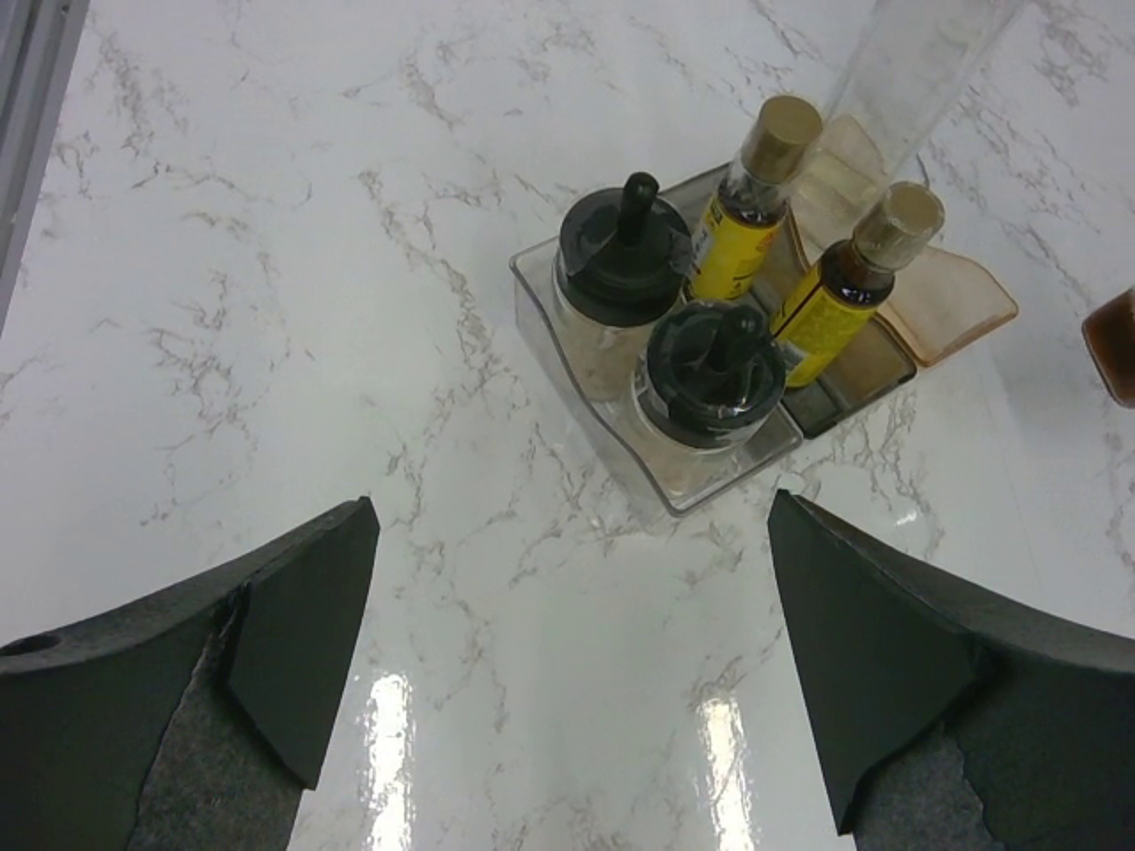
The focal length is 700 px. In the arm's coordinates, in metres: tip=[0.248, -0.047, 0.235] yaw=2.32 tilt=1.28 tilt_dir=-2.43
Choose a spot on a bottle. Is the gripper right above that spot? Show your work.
Bottle: at (848, 282)
Going straight down, the gripper lands at: (526, 635)
Gap right in the image ~ 0.141 m
Gap up in the image ~ 0.145 m
Image right, in the arm's axes = (cos(yaw), sin(yaw)) = (cos(2.32), sin(2.32)) = (-0.681, 0.732)
Image up, in the arm's axes = (-sin(yaw), cos(yaw)) = (-0.732, -0.681)
Move = gap right * image right + gap up * image up = 0.141 * (-0.681, 0.732) + 0.145 * (-0.732, -0.681) = (-0.202, 0.004) m
New position = tip + move = (0.248, -0.047) + (-0.202, 0.004) = (0.046, -0.043) m
Distance to move = sqrt((-0.202)**2 + 0.004**2) = 0.202 m
Lined up (within 0.02 m)? 0.202 >= 0.02, so no
